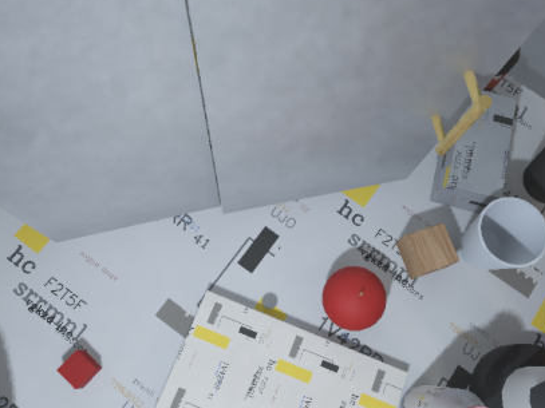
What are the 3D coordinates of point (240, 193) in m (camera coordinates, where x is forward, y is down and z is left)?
(0.613, -0.012, 0.035)

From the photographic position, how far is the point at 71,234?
0.649 m

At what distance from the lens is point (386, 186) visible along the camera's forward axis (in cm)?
70.3

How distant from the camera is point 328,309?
61.0 centimetres

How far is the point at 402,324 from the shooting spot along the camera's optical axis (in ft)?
2.149

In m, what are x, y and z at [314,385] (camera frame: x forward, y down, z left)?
(0.613, 0.202, -0.046)

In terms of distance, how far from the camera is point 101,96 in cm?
37.3

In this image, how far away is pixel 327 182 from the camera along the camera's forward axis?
645mm

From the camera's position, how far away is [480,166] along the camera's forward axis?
64.3cm

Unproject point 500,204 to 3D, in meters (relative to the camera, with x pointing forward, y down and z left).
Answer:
(0.618, 0.000, -0.258)

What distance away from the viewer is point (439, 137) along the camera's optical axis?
504 millimetres

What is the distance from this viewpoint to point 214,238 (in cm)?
67.4
